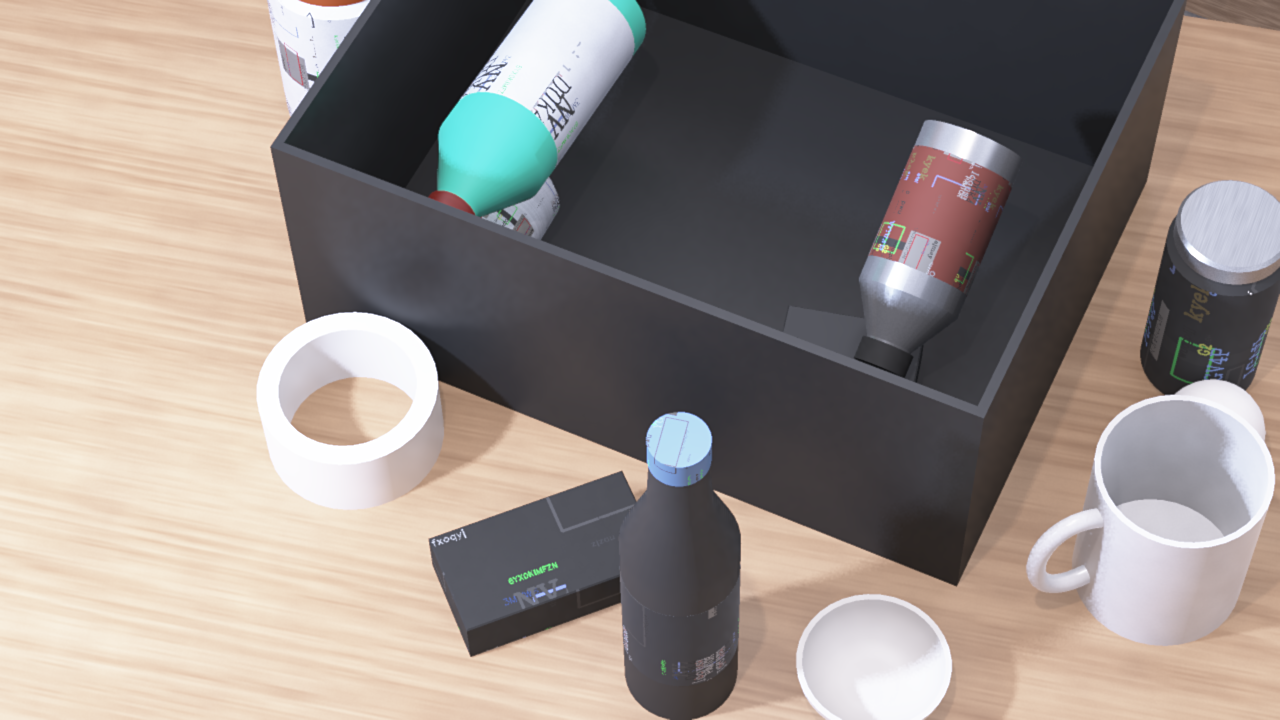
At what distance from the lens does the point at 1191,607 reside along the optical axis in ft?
4.82

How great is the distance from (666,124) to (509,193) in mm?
182

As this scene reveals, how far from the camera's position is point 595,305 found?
1461 mm

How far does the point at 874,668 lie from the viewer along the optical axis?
1493 mm

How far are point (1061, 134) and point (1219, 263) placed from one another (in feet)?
0.70

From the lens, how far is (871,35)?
1670mm

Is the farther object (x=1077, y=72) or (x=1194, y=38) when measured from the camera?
(x=1194, y=38)

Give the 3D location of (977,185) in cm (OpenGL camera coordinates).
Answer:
(18.2, 9.4, -152.4)

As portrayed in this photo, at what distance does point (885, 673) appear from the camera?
149.2 cm

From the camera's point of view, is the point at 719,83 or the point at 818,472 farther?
the point at 719,83

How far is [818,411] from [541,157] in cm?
22.4

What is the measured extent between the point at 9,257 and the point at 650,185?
0.38 metres

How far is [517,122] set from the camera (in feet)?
5.06

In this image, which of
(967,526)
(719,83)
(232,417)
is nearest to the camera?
(967,526)

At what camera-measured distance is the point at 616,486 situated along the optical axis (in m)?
1.53

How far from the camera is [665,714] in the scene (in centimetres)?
147.9

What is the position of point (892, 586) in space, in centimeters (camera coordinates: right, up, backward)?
(13.6, -12.2, -152.5)

